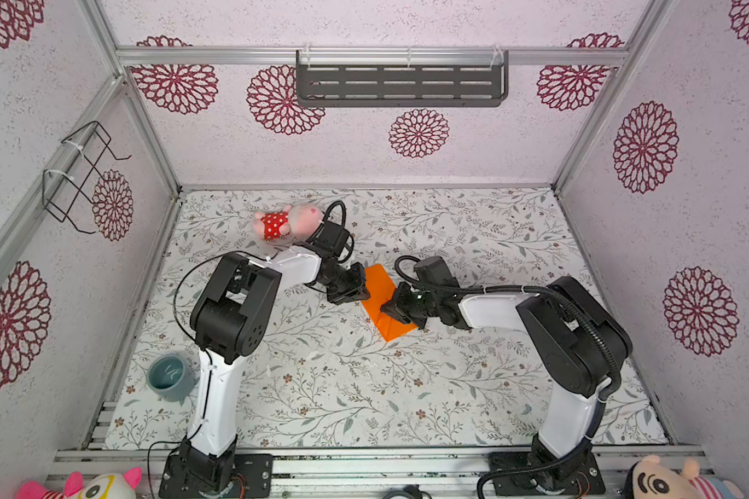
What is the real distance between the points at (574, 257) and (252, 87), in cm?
94.9
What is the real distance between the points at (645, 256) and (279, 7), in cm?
99.4
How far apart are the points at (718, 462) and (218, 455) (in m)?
0.901
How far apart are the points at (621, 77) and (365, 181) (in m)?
0.706
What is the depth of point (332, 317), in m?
0.969
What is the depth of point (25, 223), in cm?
66.4
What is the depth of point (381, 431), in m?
0.808
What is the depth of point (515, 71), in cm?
97.3
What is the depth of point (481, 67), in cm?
98.7
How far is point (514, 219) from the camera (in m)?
1.164
